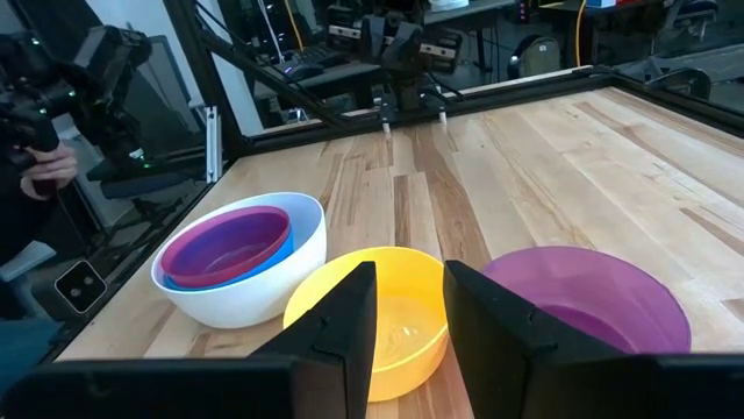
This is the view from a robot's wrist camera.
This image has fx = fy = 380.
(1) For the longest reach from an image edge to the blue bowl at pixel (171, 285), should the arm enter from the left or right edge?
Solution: Right
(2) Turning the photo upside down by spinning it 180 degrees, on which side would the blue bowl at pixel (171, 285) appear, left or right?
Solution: Right
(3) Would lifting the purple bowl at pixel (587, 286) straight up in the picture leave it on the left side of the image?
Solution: No
